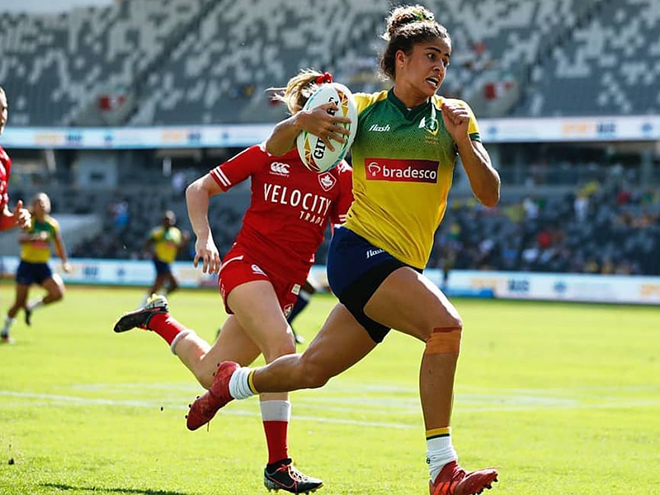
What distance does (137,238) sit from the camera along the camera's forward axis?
53788 mm

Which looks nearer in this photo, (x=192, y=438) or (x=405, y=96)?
(x=405, y=96)

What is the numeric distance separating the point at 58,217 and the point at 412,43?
52639 millimetres

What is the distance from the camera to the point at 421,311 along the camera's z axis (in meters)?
5.93

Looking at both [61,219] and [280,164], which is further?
[61,219]

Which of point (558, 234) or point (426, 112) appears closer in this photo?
point (426, 112)

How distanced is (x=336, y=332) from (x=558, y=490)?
5.77 ft

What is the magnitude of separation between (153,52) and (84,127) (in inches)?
193

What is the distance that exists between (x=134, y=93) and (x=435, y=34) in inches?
2109

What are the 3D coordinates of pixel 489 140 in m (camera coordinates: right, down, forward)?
(6.19, -4.14, 48.22)

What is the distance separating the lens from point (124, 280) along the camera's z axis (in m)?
50.3

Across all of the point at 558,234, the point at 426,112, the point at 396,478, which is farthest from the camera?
the point at 558,234

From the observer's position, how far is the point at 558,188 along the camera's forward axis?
4645 cm

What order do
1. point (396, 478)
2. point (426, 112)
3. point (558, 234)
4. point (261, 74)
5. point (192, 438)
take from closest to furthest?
point (426, 112) < point (396, 478) < point (192, 438) < point (558, 234) < point (261, 74)

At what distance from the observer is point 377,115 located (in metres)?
6.32

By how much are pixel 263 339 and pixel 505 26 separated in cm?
4636

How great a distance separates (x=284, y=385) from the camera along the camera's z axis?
663cm

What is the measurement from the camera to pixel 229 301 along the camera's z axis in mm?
7621

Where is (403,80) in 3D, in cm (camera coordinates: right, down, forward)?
(37, -85, 630)

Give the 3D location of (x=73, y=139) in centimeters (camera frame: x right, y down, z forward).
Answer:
(-1180, -500, 5771)

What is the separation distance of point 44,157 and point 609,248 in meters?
33.6

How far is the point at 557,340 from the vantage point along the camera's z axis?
22.5 meters

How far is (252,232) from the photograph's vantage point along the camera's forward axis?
7903 millimetres
